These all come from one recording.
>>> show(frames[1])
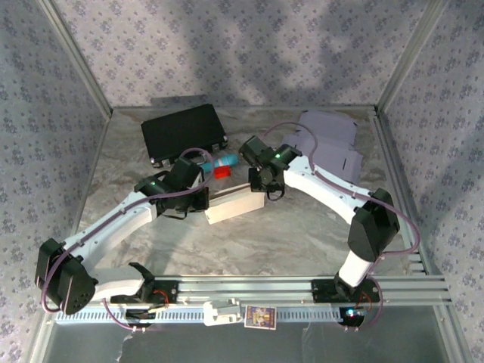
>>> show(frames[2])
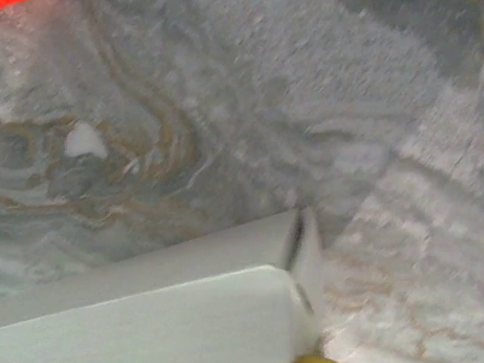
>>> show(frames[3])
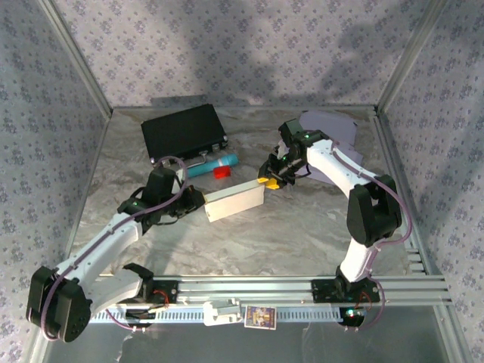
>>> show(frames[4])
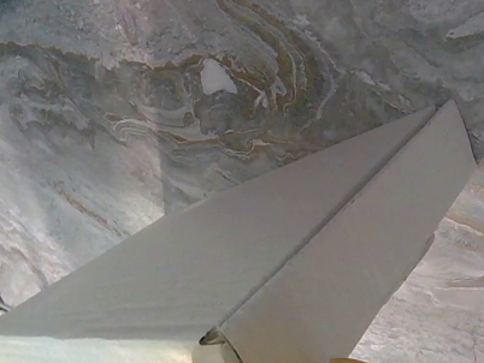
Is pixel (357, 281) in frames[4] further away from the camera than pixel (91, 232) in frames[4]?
Nope.
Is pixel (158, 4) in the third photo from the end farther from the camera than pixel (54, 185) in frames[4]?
Nope.
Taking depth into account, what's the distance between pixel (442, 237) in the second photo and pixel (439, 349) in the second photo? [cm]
5.5
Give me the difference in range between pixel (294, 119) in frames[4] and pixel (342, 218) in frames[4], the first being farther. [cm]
9.5
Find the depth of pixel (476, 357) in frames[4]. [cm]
21.1
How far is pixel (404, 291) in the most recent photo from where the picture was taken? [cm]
21.8
